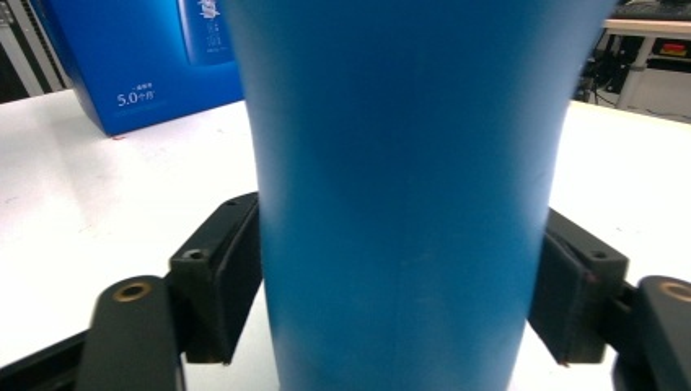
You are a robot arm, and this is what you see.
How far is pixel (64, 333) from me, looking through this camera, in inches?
6.1 inches
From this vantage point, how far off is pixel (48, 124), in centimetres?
36.8 centimetres
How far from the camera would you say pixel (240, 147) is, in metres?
0.306 metres
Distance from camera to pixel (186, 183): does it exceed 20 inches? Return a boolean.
false
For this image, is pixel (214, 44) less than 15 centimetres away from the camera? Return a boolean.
false
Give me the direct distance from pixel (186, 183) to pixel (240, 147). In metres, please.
0.063 metres
